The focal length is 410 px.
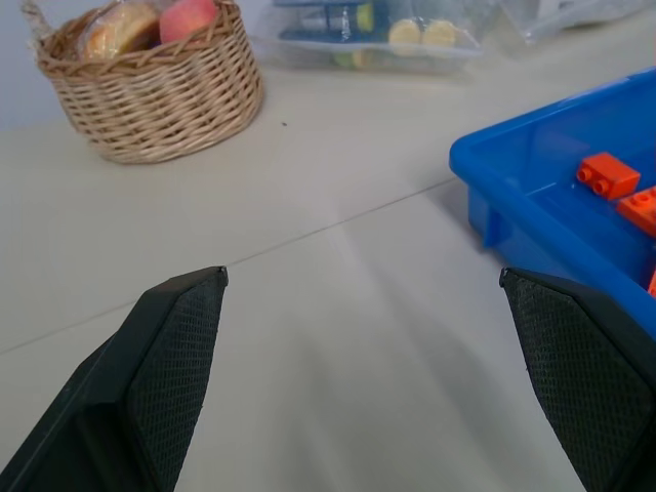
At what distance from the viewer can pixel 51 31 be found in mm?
389

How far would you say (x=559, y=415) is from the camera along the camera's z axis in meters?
0.078

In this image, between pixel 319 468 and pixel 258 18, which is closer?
pixel 319 468

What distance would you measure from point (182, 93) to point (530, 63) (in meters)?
0.341

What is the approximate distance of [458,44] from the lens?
37.7cm

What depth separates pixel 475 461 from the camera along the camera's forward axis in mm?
153

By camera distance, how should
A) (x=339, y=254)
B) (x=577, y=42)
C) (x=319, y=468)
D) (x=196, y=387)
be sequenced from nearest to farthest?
(x=196, y=387), (x=319, y=468), (x=339, y=254), (x=577, y=42)

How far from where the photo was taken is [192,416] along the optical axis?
76 millimetres

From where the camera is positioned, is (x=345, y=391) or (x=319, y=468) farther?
(x=345, y=391)

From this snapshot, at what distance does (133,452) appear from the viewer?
60 millimetres

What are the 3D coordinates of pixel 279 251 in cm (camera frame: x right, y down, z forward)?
(-3.2, 0.1, 27.4)

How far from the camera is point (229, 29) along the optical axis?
0.354 metres

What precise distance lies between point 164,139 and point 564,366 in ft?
1.217

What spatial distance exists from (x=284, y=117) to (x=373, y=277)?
226 mm

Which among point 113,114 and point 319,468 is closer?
point 319,468

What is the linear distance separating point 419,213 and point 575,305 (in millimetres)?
207

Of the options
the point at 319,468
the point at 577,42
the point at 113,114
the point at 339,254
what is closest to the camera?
the point at 319,468

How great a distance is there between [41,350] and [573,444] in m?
0.284

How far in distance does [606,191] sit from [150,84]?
350 millimetres

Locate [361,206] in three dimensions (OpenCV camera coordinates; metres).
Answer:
(0.025, -0.032, 0.291)

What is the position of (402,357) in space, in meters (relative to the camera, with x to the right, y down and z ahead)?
(0.038, 0.054, 0.203)

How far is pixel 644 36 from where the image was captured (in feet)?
1.327

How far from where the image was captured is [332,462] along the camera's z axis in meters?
0.169
